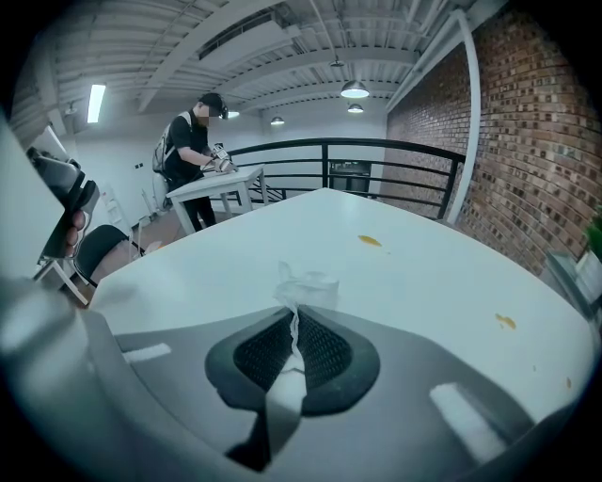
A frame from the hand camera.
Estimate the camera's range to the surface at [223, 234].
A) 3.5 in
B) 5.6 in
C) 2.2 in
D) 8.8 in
D) 8.8 in

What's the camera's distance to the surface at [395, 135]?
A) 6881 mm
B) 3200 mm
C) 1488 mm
B) 3200 mm

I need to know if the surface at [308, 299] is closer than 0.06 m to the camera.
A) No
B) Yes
A) No

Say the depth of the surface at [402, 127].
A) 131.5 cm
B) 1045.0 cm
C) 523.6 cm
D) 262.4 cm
D) 262.4 cm

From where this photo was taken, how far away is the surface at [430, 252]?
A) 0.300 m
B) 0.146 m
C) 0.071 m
B) 0.146 m

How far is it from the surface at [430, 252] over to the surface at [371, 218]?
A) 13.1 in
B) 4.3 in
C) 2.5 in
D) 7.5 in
B) 4.3 in

